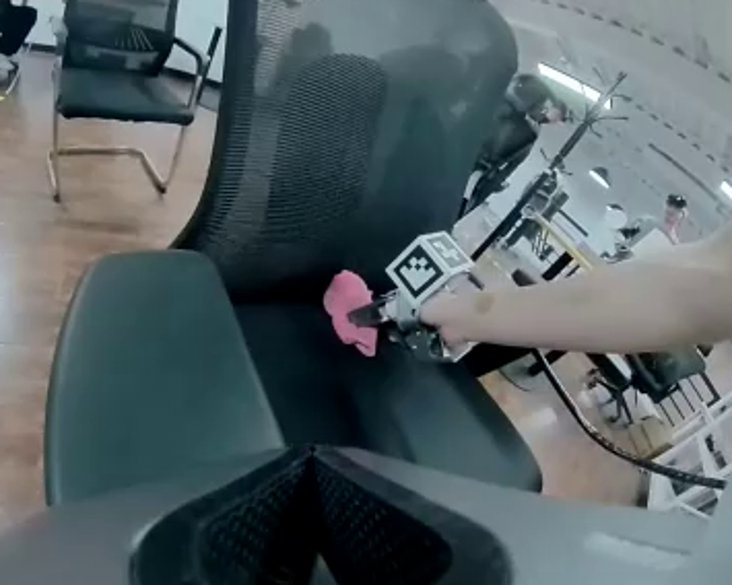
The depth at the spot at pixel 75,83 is 64 centimeters.
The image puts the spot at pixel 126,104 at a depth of 70 centimeters.
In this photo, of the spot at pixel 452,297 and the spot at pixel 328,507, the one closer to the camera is the spot at pixel 328,507.
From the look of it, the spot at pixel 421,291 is 39 centimeters from the camera.
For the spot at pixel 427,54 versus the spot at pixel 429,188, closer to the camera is the spot at pixel 427,54.
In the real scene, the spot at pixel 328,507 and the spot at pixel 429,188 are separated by 45 centimeters, point to point.
